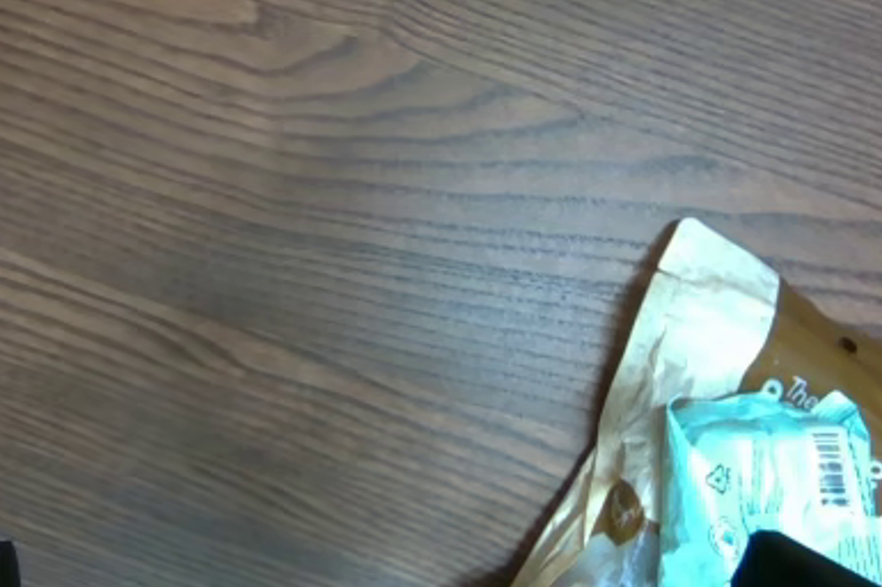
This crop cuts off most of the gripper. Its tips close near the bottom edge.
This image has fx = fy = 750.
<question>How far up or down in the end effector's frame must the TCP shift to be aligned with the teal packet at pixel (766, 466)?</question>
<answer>It's 8 centimetres down in the gripper's frame.</answer>
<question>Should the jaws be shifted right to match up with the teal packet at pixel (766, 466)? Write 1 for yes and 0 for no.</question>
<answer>1</answer>
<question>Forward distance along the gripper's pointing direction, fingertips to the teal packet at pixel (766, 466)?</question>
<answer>It's 12 centimetres.</answer>
